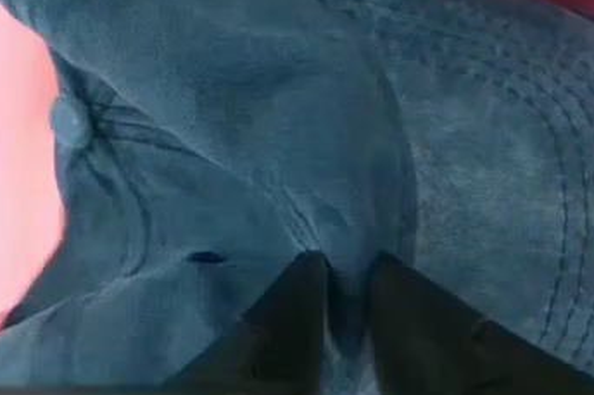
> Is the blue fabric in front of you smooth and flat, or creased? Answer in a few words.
Creased, with folds
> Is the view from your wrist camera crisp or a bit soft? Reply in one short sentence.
The view is a bit soft and blurry.
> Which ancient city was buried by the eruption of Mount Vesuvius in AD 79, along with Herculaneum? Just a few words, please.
Pompeii
> Is the blue hat at [396, 126] higher or lower than the gripper's aim point in the wrist camera, and by what distance? Round it. Reply in plain English.
0.03 m up in the wrist view.
> What lateral offset separates the blue hat at [396, 126] from the gripper's fingertips? Round it. Reply in plain English.
Approximately 0.01 m right.
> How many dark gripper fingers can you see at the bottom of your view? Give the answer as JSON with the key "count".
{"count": 2}
